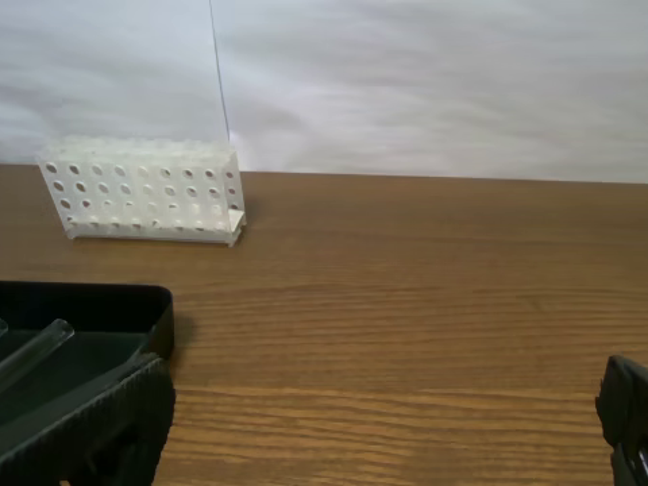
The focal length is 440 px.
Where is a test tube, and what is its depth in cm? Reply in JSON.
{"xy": [15, 366], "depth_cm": 31.0}
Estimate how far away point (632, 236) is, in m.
0.510
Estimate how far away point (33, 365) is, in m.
0.312
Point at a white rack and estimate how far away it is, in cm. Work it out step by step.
Location: (153, 189)
Opposite edges: (139, 238), (143, 140)
Span in pixels = √((143 - 139)² + (238 - 140)²) = 98 px
Actual span ≈ 10.2 cm
Distance = focal length · actual span / span in pixels = 440 · 10.2 / 98 = 45.8 cm
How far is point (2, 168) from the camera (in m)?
0.601
